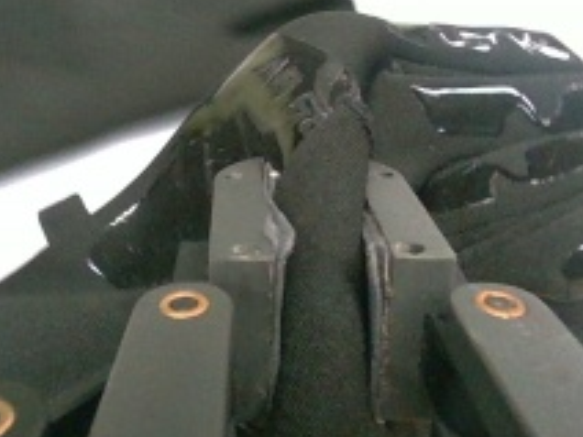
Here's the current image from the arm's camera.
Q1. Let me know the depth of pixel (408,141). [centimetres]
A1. The camera is 13.3 centimetres from pixel (408,141).

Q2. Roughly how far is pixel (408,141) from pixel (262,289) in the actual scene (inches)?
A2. My estimate is 2.6 inches.

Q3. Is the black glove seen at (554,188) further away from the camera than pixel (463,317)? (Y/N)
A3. Y.

